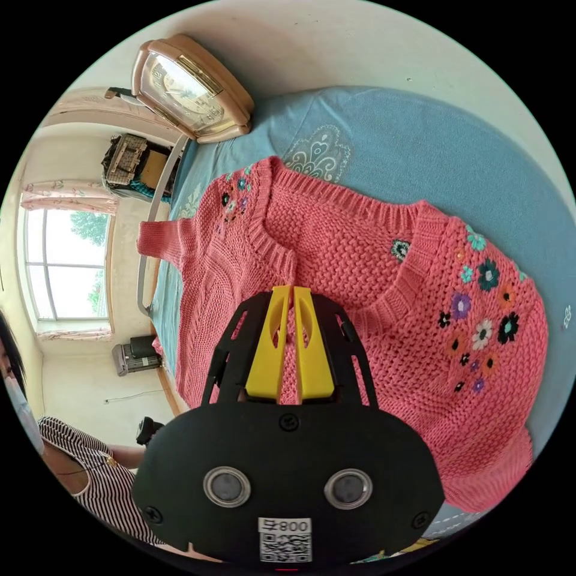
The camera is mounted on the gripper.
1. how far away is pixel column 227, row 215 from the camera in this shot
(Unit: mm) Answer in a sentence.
It's 250 millimeters away.
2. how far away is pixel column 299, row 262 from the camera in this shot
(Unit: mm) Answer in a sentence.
It's 182 millimeters away.
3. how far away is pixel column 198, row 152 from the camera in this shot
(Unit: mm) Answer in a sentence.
It's 392 millimeters away.
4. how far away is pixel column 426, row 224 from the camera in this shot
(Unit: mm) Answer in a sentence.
It's 101 millimeters away.
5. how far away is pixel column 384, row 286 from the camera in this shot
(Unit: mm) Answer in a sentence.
It's 131 millimeters away.
